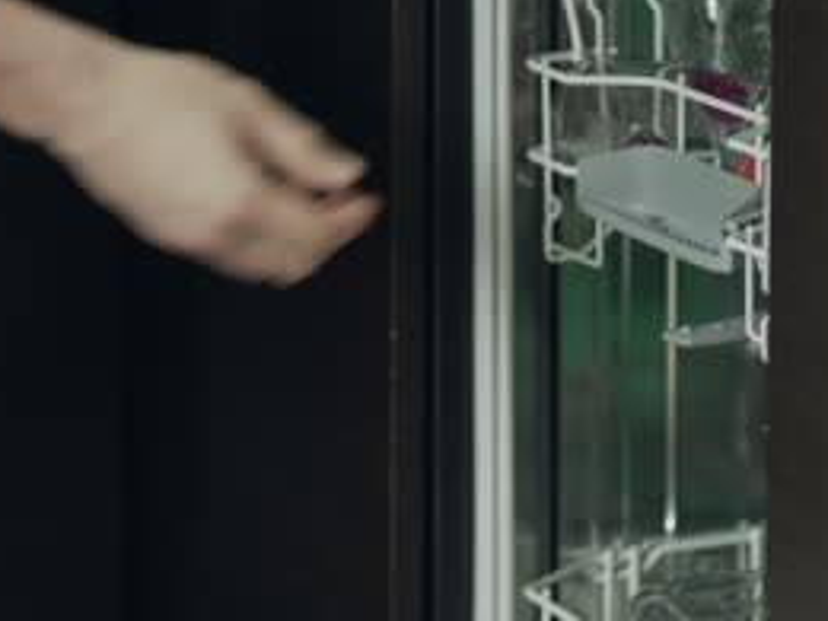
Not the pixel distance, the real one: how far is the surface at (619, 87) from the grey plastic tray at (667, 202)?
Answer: ~0.1 m
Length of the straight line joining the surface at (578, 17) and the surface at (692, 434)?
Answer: ~0.3 m
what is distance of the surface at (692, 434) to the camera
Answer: ~2.8 m
